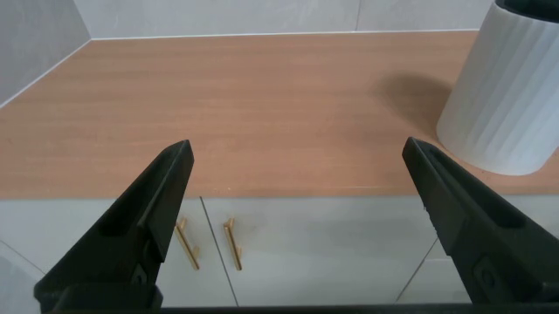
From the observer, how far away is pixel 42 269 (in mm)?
581

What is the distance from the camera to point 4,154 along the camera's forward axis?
1.497ft

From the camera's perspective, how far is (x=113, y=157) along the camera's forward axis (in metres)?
0.444

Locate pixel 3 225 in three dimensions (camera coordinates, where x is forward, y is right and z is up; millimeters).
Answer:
(451, -445, -106)

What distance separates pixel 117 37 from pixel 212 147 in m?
0.630

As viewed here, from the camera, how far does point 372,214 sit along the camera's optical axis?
45.0 centimetres

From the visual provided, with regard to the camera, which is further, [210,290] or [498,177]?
[210,290]

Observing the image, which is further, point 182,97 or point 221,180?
point 182,97

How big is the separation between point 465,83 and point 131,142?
521 millimetres

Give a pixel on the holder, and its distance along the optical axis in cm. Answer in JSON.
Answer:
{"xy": [506, 87], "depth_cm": 33.9}

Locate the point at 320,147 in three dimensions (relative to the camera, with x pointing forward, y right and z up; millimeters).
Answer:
(455, 68, 20)

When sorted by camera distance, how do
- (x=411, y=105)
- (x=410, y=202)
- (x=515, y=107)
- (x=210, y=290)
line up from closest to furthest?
(x=515, y=107), (x=410, y=202), (x=411, y=105), (x=210, y=290)

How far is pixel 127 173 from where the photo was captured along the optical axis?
1.375ft

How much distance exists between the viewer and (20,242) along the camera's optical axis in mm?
494

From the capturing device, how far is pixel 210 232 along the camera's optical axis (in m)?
0.482

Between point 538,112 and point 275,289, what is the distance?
615 mm

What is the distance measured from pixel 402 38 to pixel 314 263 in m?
0.676

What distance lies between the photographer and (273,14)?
0.796 metres
